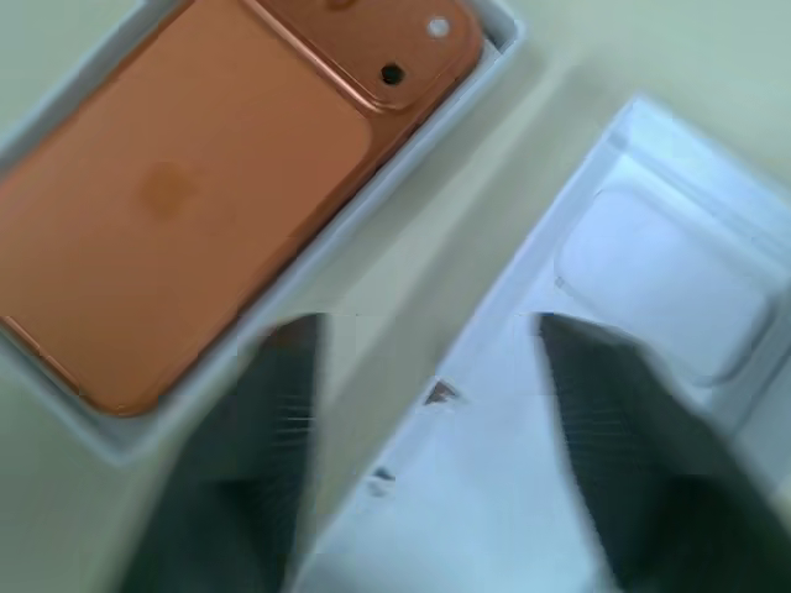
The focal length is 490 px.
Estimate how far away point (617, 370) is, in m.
0.073
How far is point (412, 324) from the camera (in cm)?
15.8
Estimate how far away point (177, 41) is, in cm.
14.0
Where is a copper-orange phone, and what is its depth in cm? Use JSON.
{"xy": [168, 200], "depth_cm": 13.6}
